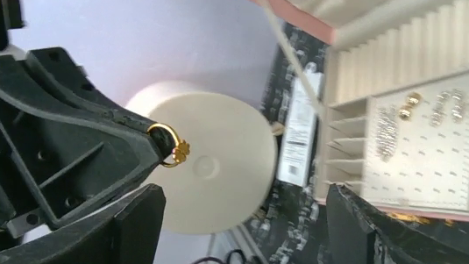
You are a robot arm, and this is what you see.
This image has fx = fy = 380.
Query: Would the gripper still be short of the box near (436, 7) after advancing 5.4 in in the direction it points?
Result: yes
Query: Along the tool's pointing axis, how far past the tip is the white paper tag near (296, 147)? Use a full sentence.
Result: Along where the gripper points, the separation between its tips and the white paper tag near (296, 147) is 0.297 m.
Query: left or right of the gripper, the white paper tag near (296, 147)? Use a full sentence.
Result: To line up with the white paper tag near (296, 147), the gripper must shift right.
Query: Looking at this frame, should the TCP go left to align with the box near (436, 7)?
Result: no
